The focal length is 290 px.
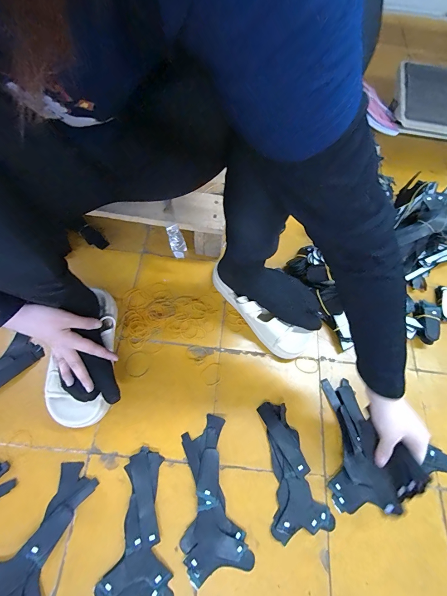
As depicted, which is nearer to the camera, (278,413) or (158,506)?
(158,506)

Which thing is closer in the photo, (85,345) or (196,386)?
(85,345)

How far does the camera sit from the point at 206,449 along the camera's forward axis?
1.636ft

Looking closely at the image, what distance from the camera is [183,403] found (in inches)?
20.93

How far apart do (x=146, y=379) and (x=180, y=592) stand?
0.309 metres

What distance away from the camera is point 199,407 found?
53.1 cm

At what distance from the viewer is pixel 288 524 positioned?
457 millimetres

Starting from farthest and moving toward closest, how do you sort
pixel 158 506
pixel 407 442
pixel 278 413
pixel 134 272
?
pixel 134 272 > pixel 278 413 > pixel 158 506 > pixel 407 442

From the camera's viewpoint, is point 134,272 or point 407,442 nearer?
point 407,442

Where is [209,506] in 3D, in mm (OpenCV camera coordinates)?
(-22, 328, 460)

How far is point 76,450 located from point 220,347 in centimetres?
30.0

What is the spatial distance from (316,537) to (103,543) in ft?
1.072

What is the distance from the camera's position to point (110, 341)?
50.3 cm

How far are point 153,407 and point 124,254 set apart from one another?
0.334 metres

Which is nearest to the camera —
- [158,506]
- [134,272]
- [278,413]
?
[158,506]

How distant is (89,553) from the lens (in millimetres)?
430

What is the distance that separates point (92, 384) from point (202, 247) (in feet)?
1.118

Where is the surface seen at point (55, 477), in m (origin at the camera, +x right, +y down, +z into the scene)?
(-0.269, 0.287, 0.467)

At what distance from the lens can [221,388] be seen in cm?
55.0

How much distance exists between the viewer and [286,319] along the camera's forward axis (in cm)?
55.7

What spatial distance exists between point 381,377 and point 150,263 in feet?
1.612

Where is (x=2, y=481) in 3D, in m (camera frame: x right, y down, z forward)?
(-0.345, 0.285, 0.456)

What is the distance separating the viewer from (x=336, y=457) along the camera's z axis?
1.656 feet
